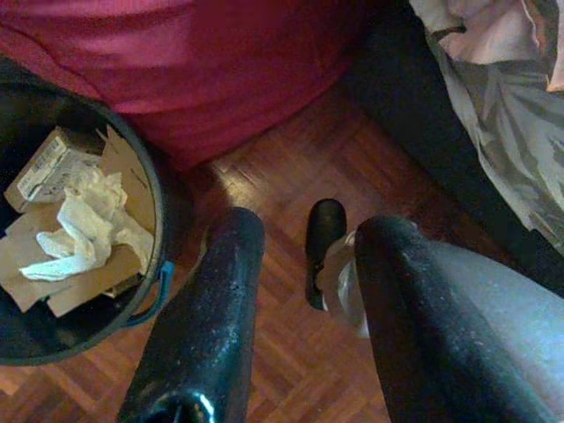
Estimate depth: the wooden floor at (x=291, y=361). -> 65.5 cm
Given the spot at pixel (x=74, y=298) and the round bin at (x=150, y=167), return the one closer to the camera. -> the round bin at (x=150, y=167)
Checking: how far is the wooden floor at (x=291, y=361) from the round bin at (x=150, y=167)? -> 46.5 cm
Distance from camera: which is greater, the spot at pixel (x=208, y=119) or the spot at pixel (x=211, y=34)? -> the spot at pixel (x=208, y=119)
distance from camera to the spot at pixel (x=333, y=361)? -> 65.5 cm
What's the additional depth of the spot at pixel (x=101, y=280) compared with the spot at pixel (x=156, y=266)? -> 11.2 cm
